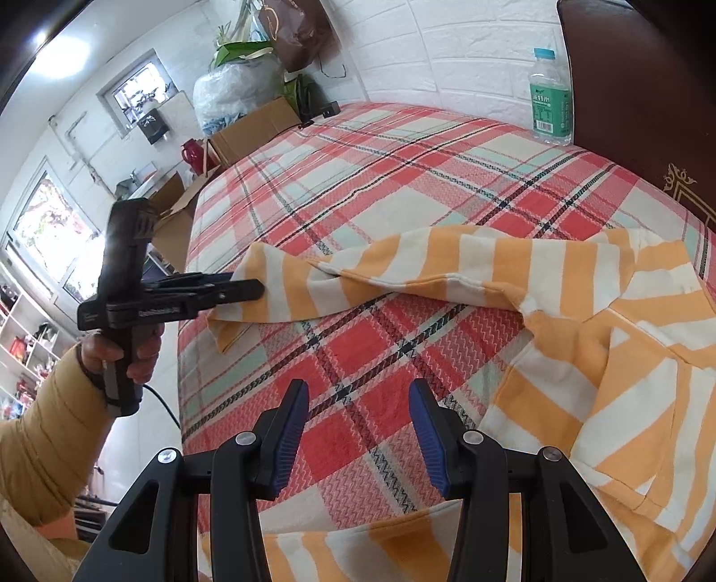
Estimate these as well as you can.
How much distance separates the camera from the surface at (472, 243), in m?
0.174
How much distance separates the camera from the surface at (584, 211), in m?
0.174
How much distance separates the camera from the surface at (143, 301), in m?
0.155
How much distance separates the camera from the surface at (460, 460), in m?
0.070
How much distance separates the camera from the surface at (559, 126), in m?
0.240
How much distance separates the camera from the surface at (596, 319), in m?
0.120
